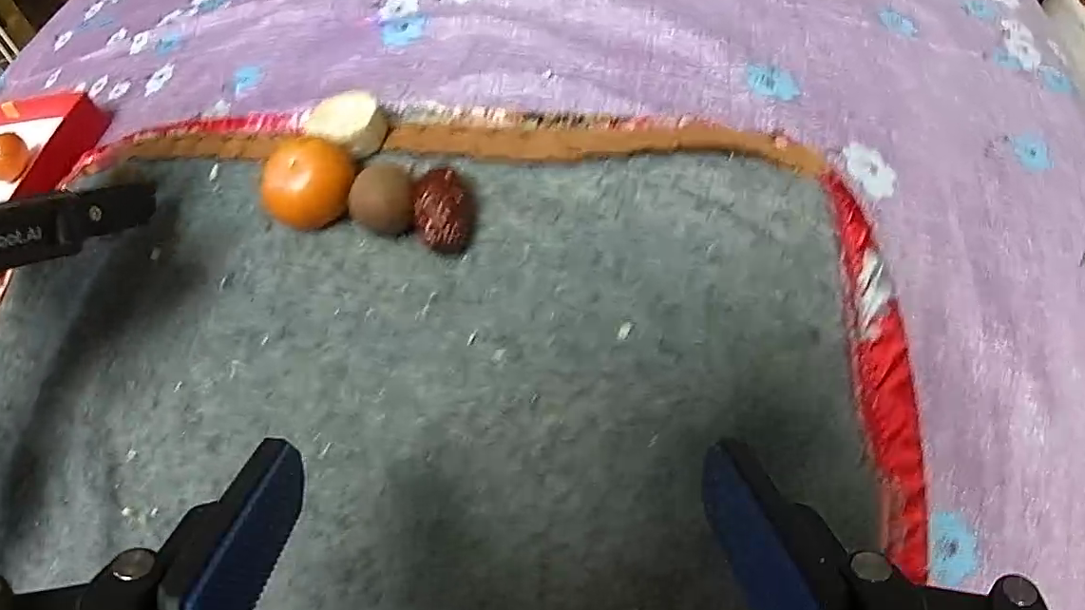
**what's the real distance the small orange at column 308, row 174 to the brown fruit at column 440, row 196
Tell me briefly.**
Best guess: 47 millimeters.

**30 millimeters: is the brown fruit at column 440, row 196 wider than that? Reply YES or NO.**
NO

**If you measured the brown fruit at column 440, row 196 with a tape, what would you get along its longest side? Tell me briefly.**
Roughly 28 millimeters.

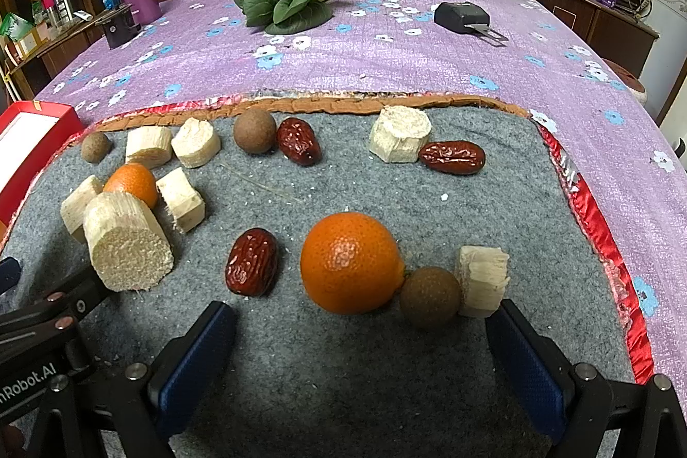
**what's the real distance the purple flowered cloth at column 381, row 42 to the grey felt underlay at column 361, row 430
Tell me briefly.**
Best guess: 286 millimeters.

**80 millimeters: is the orange at column 352, row 267 wider than that? Reply YES or NO.**
NO

